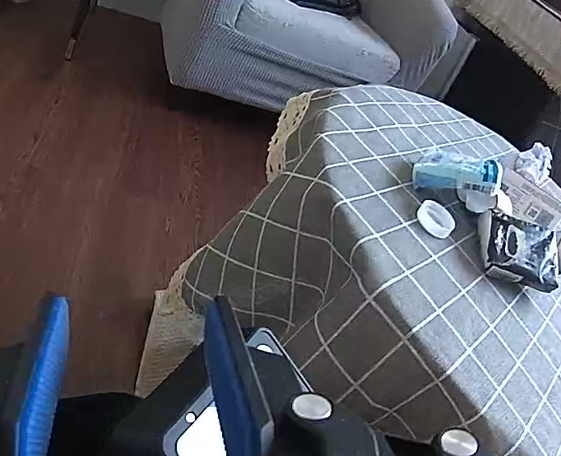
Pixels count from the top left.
Question: Say the depth of the surface at column 508, row 265. Answer in inches. A rough figure will do.
Answer: 14

Question: Say the depth of the surface at column 181, row 435. Answer in inches. A rough figure will do.
Answer: 7

Question: Say the depth of the surface at column 492, row 332. Answer in inches. A rough figure will do.
Answer: 13

Question: Say the depth of the surface at column 507, row 337. Answer in inches. A rough figure will do.
Answer: 13

Question: Say the depth of the surface at column 399, row 41. Answer in inches. A rough figure will do.
Answer: 52

Question: Say the depth of the surface at column 400, row 62. Answer in inches. A rough figure will do.
Answer: 52

Question: what is distance between the surface at column 181, row 435 and the surface at column 399, row 41
Answer in inches. A rough figure will do.
Answer: 53

